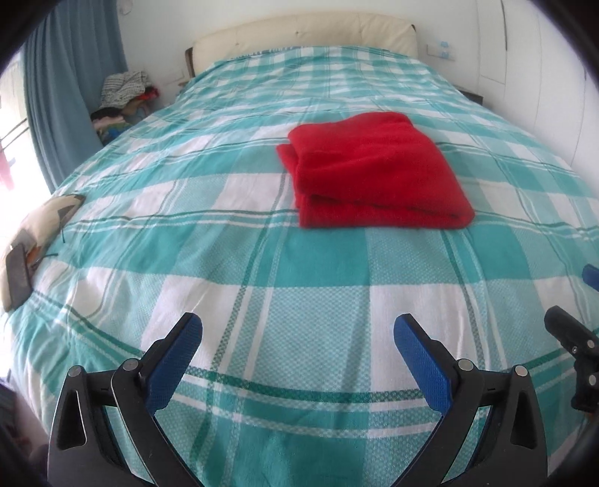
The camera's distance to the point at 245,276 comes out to 7.3in.
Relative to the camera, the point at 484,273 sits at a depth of 5.8in.
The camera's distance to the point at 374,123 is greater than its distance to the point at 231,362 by 7.1in.
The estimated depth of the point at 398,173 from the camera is 7.8in.
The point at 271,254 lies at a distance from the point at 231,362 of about 3.9in.
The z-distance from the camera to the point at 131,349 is 5.7in.
